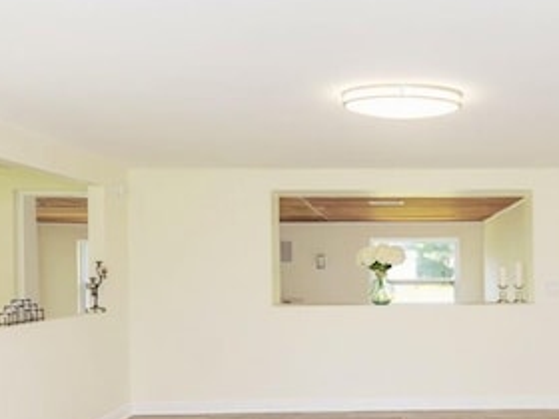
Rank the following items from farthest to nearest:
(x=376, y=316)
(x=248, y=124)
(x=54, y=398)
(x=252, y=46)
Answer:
1. (x=376, y=316)
2. (x=54, y=398)
3. (x=248, y=124)
4. (x=252, y=46)

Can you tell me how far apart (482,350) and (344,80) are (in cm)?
336

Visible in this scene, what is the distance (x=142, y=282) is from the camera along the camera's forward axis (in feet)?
19.5

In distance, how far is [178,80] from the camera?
10.4 feet

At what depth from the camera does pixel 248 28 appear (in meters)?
2.41

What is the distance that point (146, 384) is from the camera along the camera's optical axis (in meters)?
5.89

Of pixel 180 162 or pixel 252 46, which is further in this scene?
pixel 180 162

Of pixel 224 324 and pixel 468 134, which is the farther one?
pixel 224 324

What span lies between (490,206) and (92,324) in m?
5.08

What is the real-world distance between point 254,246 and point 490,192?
215 cm

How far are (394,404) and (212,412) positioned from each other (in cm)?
159

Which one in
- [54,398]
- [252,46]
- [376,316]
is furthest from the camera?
[376,316]

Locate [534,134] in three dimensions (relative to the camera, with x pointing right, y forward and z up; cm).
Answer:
(164, 399, 49)

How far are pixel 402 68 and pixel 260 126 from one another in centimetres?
143

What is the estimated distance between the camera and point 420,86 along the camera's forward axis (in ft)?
9.81

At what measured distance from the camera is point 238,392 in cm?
574

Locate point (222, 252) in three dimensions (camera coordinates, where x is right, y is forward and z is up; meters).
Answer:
(-0.47, 5.85, -0.39)

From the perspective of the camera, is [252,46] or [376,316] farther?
[376,316]

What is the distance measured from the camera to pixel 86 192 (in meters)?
5.81

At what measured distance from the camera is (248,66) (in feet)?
9.37

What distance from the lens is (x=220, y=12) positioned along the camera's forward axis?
2.28 meters

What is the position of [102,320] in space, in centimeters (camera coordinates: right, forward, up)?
(-137, 548, -90)

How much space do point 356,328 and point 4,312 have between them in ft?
8.74
